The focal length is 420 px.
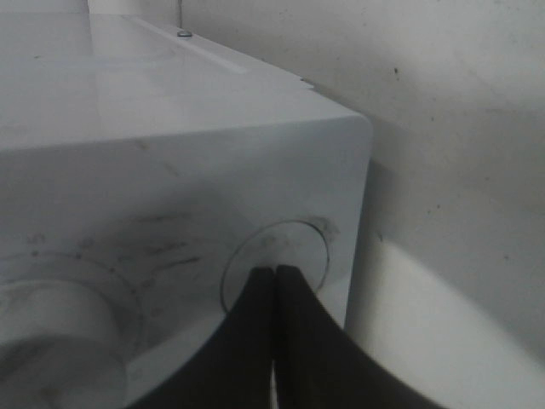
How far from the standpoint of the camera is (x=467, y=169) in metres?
0.116

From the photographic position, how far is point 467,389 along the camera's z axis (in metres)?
0.127

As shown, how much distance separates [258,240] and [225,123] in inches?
1.32

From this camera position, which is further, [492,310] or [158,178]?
[492,310]

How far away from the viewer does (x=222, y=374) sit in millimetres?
69

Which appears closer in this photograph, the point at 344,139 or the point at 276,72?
the point at 344,139

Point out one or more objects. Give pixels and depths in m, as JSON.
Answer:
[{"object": "round button", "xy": [300, 244], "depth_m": 0.123}]

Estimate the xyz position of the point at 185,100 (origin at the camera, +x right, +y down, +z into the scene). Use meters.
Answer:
(-0.024, -0.024, 0.117)

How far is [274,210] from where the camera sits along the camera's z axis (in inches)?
4.48

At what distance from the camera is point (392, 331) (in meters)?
0.154

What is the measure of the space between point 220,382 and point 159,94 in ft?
0.268

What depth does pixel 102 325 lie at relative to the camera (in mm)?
90

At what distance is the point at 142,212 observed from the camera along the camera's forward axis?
0.096m

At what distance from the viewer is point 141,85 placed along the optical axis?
12.8 centimetres

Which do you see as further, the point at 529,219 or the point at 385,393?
the point at 529,219

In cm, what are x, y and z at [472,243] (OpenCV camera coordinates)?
(5.5, 1.5, 11.8)

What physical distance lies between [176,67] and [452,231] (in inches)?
4.29

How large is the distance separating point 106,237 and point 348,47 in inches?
4.13
